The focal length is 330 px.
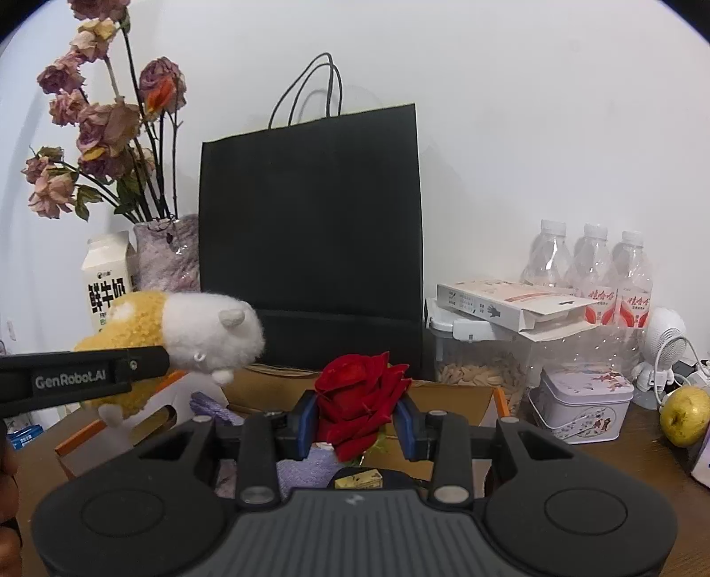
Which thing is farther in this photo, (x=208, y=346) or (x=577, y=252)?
(x=577, y=252)

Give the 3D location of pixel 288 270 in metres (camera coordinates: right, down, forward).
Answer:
(-0.068, -0.051, 0.326)

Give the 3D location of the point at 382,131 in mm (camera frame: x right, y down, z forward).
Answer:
(23, -167, 258)

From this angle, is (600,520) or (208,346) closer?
(600,520)

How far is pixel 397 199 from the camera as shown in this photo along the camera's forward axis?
272 millimetres

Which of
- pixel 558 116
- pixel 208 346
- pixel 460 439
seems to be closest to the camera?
pixel 460 439

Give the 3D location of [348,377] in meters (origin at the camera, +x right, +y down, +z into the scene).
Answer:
(-0.003, 0.023, 0.134)

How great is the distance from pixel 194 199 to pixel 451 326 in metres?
0.424

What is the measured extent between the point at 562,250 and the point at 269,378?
0.368m

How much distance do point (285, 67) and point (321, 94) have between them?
0.259 ft

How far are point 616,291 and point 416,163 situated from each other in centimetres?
28.9

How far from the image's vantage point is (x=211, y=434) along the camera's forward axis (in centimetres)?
8.0

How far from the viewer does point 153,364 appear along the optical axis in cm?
15.4

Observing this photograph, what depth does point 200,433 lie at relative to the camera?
0.077m

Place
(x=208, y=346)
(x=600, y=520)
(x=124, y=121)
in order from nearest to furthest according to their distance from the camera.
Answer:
(x=600, y=520) → (x=208, y=346) → (x=124, y=121)

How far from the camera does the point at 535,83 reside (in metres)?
0.294

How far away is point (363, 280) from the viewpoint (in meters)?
0.305

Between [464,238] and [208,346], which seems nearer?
[208,346]

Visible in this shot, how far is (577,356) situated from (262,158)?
0.423 m

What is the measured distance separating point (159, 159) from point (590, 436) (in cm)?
56.2

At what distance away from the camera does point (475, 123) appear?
334 mm

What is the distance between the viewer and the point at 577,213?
1.092 feet

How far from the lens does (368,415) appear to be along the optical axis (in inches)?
4.99
